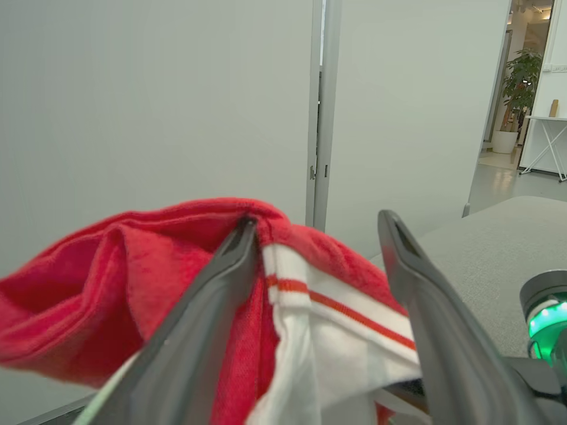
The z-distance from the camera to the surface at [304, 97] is 68 centimetres.
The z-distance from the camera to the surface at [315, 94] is 70 centimetres.
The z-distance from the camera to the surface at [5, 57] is 40 centimetres.
